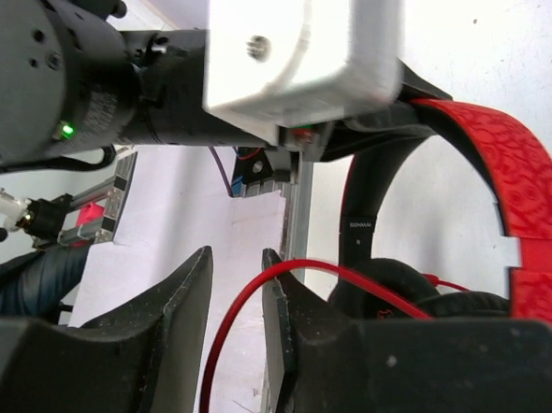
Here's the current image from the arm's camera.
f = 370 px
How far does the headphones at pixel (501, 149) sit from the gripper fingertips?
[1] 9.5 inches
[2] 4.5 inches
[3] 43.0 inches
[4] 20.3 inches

[2]

